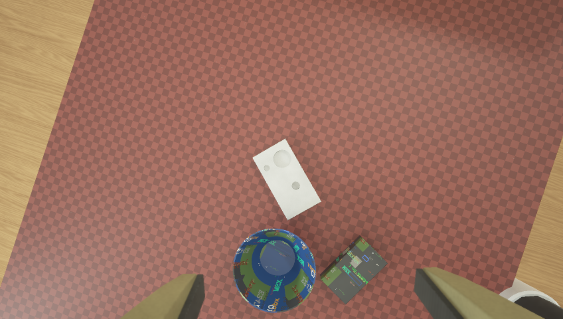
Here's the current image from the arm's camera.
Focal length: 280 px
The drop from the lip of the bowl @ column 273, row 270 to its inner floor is 53 mm.
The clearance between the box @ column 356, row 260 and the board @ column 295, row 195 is 80 mm.
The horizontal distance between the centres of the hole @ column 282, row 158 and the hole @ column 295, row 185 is 46 mm.
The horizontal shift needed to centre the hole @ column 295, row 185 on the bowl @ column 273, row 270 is 117 mm.
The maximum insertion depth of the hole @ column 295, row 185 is 10 mm.
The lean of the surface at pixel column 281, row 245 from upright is 89 deg.
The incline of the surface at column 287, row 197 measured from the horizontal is 0 deg.
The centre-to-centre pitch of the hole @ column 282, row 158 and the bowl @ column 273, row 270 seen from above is 155 mm.
